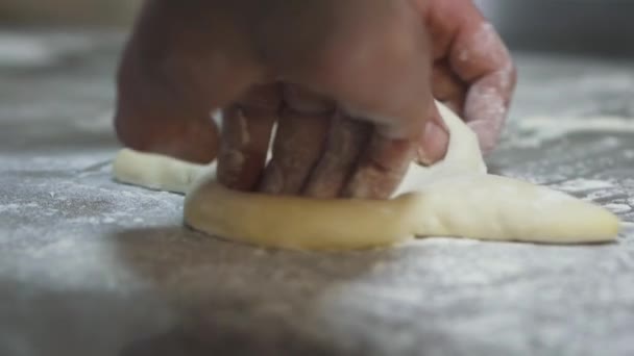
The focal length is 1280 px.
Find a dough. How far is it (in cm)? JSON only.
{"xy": [381, 221], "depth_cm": 62.5}
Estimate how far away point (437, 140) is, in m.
0.69
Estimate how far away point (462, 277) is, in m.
0.59
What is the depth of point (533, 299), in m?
0.57
